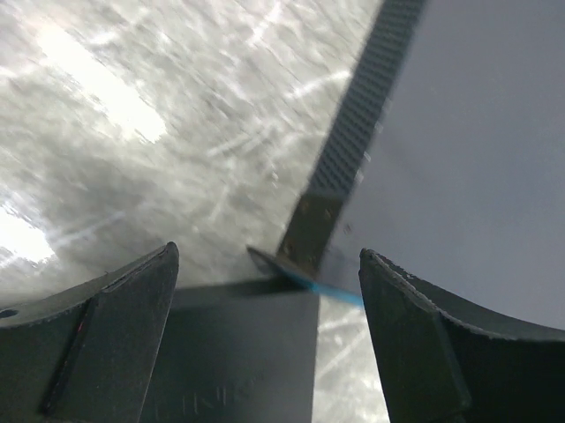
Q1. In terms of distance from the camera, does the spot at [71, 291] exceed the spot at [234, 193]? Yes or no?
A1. No.

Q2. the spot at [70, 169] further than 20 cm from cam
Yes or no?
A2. No.

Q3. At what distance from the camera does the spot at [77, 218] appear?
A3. Approximately 15.3 cm.

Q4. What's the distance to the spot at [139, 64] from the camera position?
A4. Approximately 15.6 cm.

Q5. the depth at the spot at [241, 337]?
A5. Approximately 17.0 cm.

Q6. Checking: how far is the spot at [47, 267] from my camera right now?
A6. Approximately 15.0 cm.

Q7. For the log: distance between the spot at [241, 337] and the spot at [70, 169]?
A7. Approximately 11.0 cm.

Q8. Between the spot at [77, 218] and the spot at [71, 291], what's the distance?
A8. Approximately 7.0 cm.

